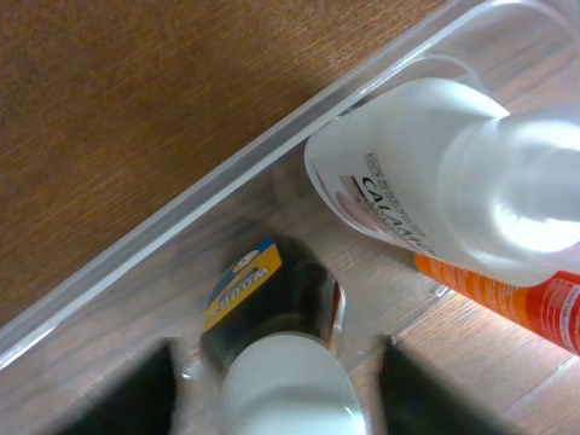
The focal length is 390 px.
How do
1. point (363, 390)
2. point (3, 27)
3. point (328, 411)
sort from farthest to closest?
point (363, 390) > point (3, 27) > point (328, 411)

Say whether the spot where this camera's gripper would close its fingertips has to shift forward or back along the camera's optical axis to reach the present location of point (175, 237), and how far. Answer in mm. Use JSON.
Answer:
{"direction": "forward", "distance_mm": 85}

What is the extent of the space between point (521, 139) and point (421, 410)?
0.167 ft

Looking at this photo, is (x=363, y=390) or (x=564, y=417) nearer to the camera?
(x=363, y=390)

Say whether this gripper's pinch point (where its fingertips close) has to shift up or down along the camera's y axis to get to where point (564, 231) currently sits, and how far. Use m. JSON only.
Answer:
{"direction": "up", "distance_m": 0.031}

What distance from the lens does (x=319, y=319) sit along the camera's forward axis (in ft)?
0.379

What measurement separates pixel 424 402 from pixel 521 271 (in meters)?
0.040

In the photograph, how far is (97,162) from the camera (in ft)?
0.565

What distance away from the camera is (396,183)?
0.094 metres

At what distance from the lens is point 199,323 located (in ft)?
0.612

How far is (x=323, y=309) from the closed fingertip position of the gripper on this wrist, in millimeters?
28

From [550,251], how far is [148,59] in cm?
16.5

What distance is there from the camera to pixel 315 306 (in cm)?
11.9

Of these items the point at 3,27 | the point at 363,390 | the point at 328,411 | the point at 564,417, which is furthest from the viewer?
the point at 564,417

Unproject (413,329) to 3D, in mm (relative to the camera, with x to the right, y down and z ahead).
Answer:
(64, 58, 205)

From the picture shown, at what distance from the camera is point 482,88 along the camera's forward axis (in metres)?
0.194

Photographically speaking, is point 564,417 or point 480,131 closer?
point 480,131

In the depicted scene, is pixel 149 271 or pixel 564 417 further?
pixel 564 417

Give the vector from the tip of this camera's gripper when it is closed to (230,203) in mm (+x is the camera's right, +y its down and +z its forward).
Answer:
(-25, -40, 87)

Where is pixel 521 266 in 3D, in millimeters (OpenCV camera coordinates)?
(48, 10, 83)

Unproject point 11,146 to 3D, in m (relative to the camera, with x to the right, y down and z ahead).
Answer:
(-0.121, -0.031, 0.166)

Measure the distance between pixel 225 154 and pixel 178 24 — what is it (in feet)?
0.195

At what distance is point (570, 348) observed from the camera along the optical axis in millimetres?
112

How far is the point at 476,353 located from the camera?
0.213 metres

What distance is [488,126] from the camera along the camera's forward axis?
0.080 metres

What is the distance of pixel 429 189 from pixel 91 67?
6.06 inches

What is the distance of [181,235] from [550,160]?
0.148 meters
